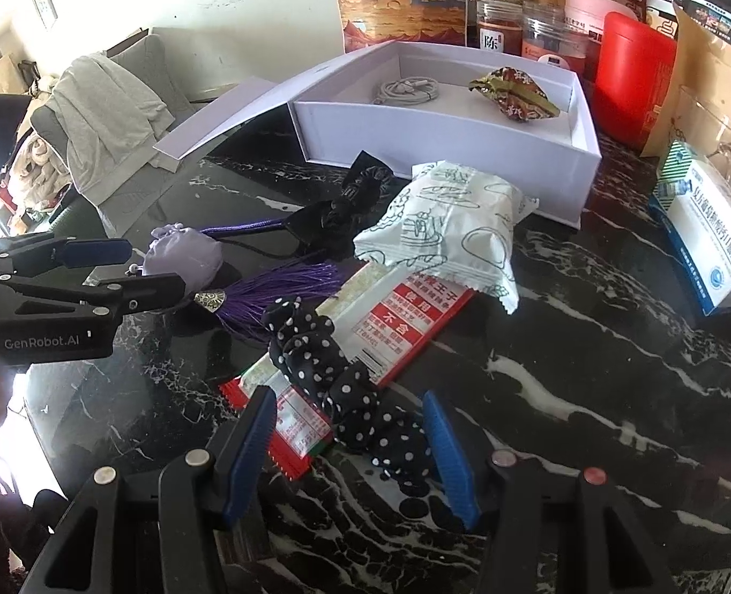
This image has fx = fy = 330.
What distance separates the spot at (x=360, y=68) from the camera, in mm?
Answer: Approx. 284 millimetres.
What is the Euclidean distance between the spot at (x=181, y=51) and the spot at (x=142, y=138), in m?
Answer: Approx. 0.358 metres.
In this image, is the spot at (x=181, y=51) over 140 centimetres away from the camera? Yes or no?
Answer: No.
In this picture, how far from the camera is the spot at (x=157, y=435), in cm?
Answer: Approx. 14.8 centimetres.
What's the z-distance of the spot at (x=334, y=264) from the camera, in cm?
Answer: Approx. 19.8 centimetres.
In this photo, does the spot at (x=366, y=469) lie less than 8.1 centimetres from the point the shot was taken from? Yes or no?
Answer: No.
